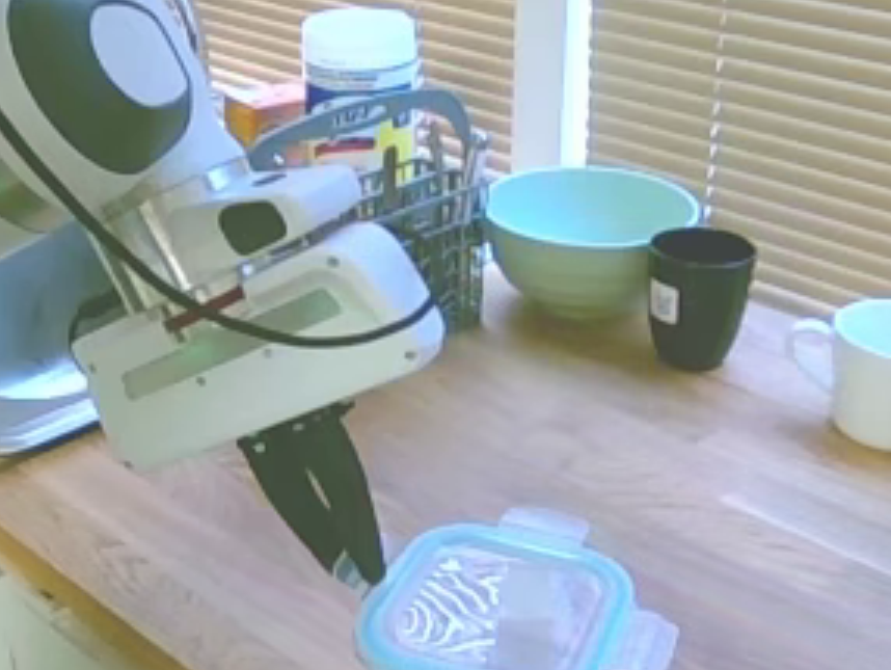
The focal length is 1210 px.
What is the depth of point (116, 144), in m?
0.479
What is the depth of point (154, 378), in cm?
63.1
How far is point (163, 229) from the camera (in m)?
0.560
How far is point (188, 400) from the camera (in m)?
0.624
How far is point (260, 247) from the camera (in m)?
0.554
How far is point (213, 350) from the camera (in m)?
0.609
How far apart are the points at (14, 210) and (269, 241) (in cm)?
11.3
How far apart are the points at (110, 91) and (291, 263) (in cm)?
11.9
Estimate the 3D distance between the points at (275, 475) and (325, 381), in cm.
7.2
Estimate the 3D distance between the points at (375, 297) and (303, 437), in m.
0.098
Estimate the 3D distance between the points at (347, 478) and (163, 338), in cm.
11.7
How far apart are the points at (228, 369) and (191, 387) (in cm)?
2.7
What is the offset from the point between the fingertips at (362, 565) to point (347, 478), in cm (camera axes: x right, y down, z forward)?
-0.6, -4.8, -2.3
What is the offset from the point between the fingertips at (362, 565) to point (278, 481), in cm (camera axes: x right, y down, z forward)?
-4.3, -4.6, -1.6
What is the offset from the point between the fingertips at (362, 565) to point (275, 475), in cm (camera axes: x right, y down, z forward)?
-4.4, -4.9, -1.7
